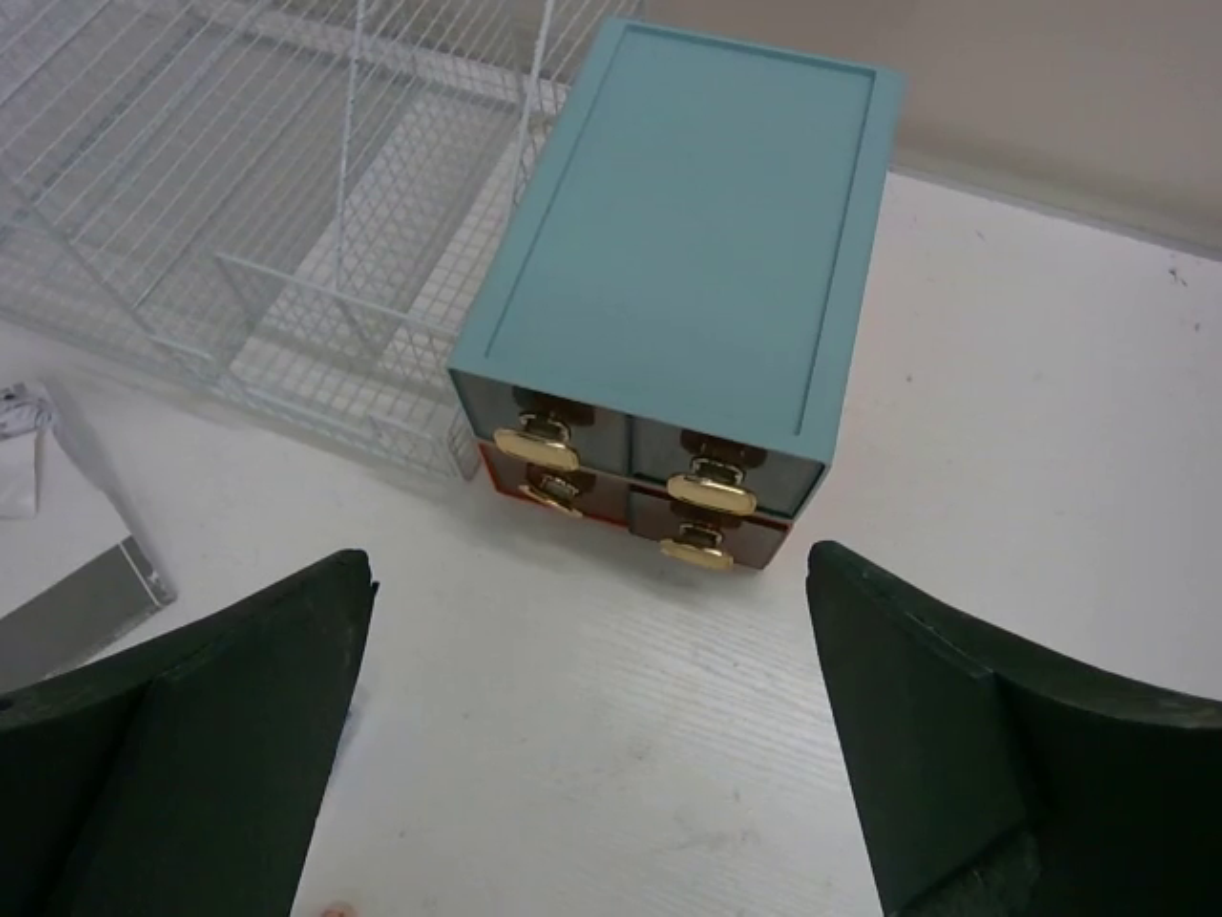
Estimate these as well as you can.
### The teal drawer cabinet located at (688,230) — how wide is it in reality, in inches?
6.3

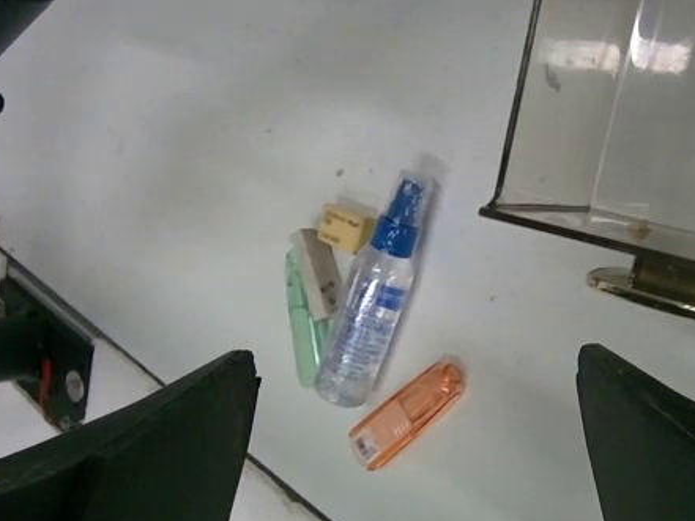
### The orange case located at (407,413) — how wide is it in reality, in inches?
1.0

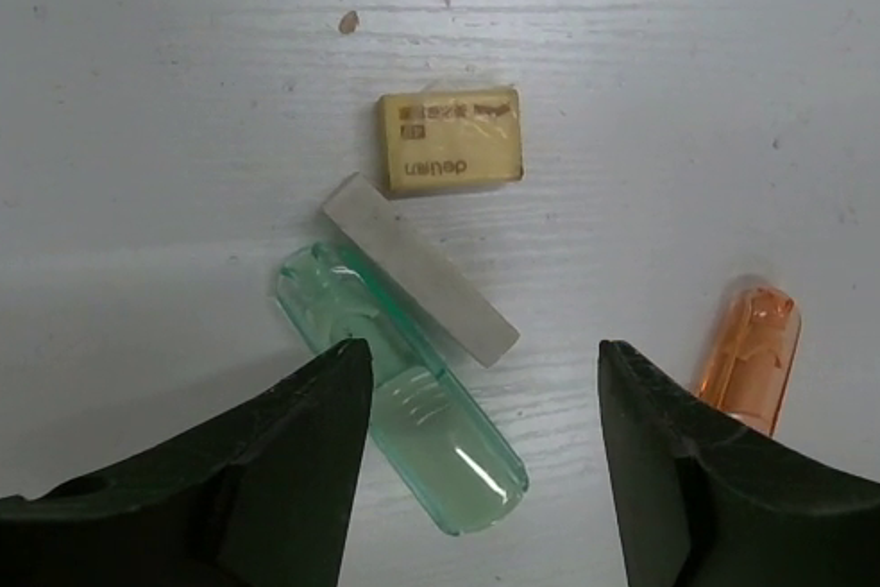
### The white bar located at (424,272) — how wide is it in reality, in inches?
0.5

